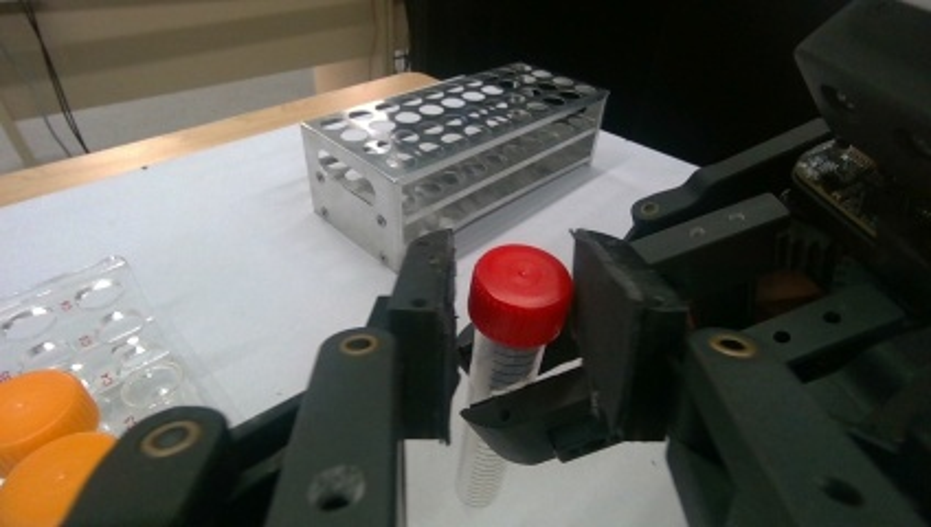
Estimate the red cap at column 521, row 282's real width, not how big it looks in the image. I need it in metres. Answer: Best guess: 0.020 metres.
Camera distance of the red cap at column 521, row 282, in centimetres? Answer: About 9.9 centimetres from the camera.
